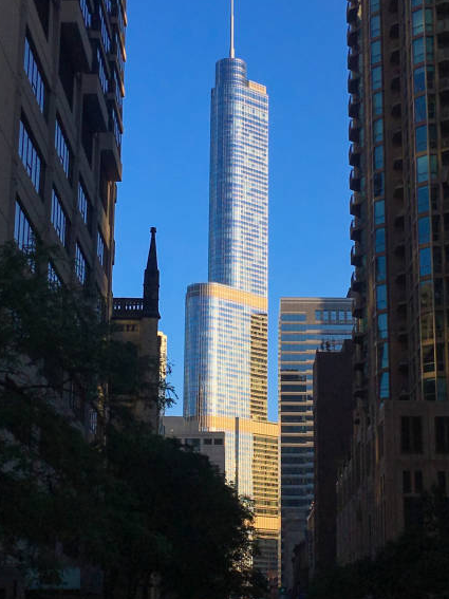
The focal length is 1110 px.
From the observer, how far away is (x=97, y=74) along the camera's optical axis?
65.7 m

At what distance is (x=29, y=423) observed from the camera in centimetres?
2319

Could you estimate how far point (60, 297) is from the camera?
25253mm

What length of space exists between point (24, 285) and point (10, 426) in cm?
301

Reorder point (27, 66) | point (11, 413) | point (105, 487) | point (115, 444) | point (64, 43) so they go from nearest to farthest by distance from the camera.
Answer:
1. point (11, 413)
2. point (105, 487)
3. point (115, 444)
4. point (27, 66)
5. point (64, 43)

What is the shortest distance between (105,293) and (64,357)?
180ft

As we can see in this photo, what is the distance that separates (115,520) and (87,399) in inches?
596

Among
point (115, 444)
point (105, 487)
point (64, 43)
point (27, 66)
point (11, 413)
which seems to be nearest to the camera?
point (11, 413)

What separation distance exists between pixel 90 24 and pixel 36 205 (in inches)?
831

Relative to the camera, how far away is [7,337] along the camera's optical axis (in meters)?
23.2

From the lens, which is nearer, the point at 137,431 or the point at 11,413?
the point at 11,413

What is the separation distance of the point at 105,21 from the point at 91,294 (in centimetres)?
5073

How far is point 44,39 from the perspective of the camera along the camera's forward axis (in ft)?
170

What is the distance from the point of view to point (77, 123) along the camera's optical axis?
2480 inches

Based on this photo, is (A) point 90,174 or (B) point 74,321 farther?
(A) point 90,174

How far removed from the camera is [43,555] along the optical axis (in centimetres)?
2459

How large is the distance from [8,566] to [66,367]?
21.3 meters

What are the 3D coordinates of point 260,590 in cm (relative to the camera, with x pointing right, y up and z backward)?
(216, -1744, -6654)

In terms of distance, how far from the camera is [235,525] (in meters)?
61.7

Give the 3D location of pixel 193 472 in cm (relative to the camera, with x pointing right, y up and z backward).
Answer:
(-156, -881, -5635)

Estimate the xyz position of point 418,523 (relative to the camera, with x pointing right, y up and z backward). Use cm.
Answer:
(953, -1098, -5427)

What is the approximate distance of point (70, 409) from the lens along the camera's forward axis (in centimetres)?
5898

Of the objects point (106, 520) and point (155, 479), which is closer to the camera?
point (106, 520)
